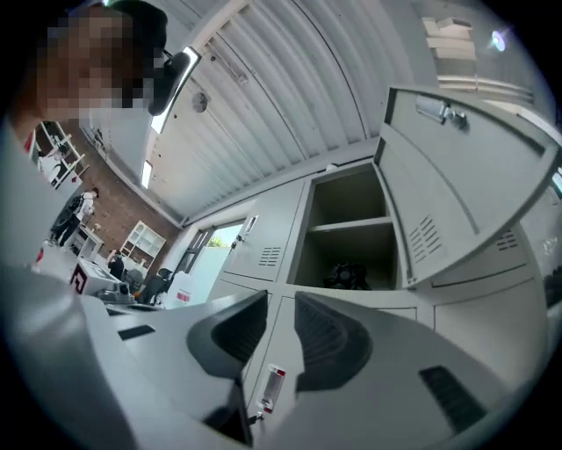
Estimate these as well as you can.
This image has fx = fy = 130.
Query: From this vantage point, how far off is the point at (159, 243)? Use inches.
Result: Its depth is about 128.7in.
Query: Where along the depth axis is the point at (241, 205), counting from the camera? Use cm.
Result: Depth: 212.0cm.
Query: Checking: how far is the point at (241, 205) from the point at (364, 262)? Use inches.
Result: About 78.5in, straight-line.
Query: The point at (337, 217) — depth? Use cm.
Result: The point at (337, 217) sits about 62.8cm away.
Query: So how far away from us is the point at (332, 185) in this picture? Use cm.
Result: Its depth is about 51.0cm.
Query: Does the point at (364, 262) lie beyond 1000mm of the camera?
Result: Nope
